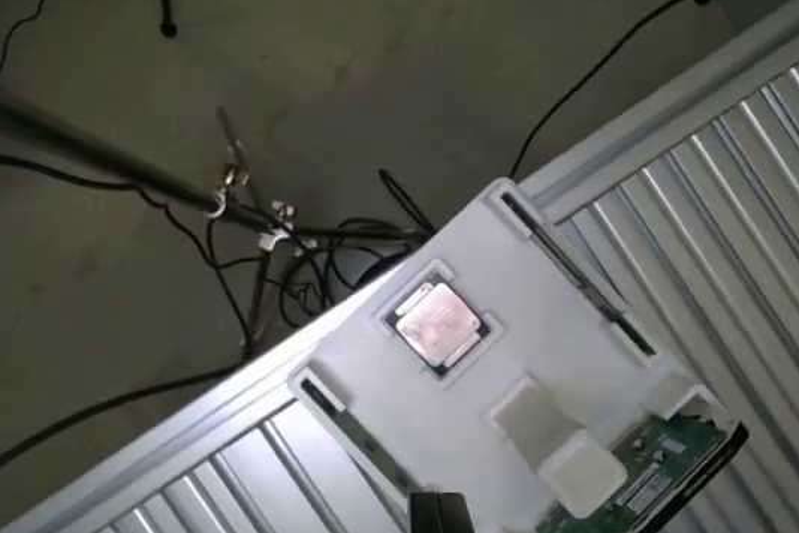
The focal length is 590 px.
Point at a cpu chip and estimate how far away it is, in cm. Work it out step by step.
Location: (436, 327)
Edges: (409, 293), (466, 354)
Apparent size = √((466 − 409)² + (354 − 293)²) = 83 px
Real size ≈ 5.3 cm
Distance = focal length × real size ÷ apparent size = 590 × 5.3 ÷ 83 = 37.7 cm
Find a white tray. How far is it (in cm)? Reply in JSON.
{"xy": [395, 390], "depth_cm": 37.9}
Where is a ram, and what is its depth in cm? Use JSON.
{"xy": [353, 434], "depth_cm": 36.4}
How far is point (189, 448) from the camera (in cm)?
38.7
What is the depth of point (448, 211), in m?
1.23
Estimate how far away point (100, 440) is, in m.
1.23
